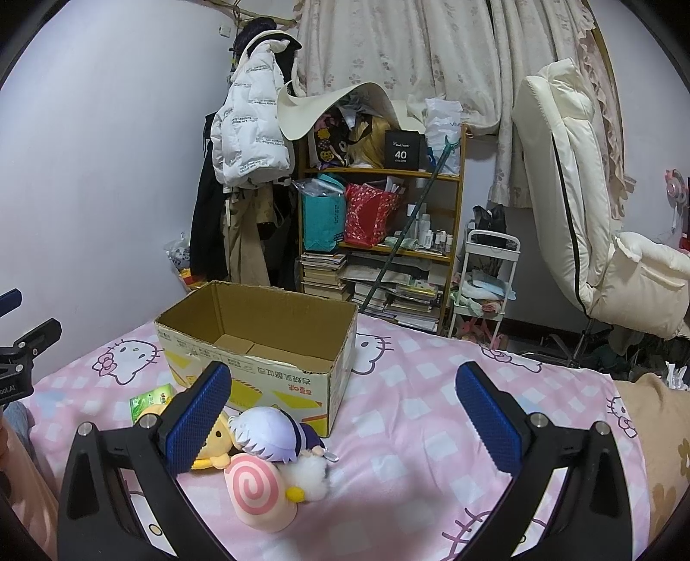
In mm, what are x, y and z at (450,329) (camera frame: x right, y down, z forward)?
(403, 162, 937)

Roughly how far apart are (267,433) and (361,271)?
3.323 ft

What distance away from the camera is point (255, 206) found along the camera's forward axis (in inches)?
45.14

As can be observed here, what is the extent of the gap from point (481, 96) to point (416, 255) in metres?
0.81

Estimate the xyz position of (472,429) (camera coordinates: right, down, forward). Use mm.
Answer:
(166, 184, 278)

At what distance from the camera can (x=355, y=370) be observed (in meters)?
0.39

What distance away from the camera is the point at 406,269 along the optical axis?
3.813 ft

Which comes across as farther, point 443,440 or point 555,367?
point 555,367

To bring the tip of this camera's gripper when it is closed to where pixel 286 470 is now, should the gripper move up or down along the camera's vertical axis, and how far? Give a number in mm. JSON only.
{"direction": "down", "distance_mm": 132}

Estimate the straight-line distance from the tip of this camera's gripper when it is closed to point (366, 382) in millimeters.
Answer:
264

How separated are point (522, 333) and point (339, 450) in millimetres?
1339

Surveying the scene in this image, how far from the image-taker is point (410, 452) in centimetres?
25.9

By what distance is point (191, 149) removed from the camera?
1.08 m

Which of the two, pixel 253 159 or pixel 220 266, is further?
pixel 220 266

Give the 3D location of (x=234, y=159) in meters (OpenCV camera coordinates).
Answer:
(-0.387, -0.451, 0.812)

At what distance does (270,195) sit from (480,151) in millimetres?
1016

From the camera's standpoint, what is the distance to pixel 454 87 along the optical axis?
87.3cm

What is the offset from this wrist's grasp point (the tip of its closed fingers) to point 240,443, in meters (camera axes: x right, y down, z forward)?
(-0.092, 0.102, 0.063)

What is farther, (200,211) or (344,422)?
(200,211)

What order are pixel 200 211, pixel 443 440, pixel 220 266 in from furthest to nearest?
pixel 220 266 > pixel 200 211 > pixel 443 440

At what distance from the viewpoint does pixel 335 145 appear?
101.6 cm

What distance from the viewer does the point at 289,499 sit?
17.2 centimetres

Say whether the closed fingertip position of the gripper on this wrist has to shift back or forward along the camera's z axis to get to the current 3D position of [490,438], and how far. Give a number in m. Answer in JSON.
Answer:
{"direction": "back", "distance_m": 0.059}

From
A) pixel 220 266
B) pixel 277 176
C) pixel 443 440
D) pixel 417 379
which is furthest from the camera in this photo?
pixel 220 266

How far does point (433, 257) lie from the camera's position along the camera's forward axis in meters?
1.02

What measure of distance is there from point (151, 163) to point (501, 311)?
1618 millimetres

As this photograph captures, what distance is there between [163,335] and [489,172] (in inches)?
51.92
